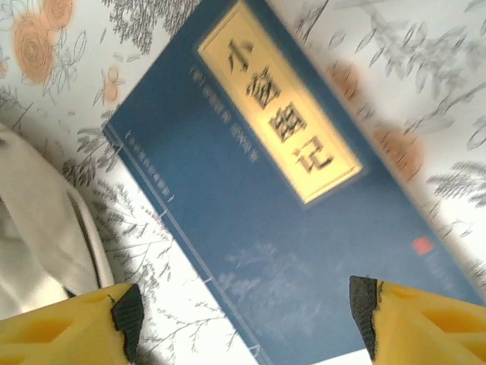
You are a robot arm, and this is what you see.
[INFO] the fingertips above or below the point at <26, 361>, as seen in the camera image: Above.
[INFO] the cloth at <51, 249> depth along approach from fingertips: 7.7 centimetres.
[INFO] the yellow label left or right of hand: Right.
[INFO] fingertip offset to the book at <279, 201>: Right 1.6 centimetres, up 0.1 centimetres and forward 6.0 centimetres.
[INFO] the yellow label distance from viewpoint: 13.5 centimetres.
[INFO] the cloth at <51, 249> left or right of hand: Left.
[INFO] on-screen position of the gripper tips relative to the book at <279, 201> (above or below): Below.
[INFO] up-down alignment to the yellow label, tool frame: Up 4.8 centimetres.
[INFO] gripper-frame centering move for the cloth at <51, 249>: Left 12.0 centimetres and down 4.1 centimetres.
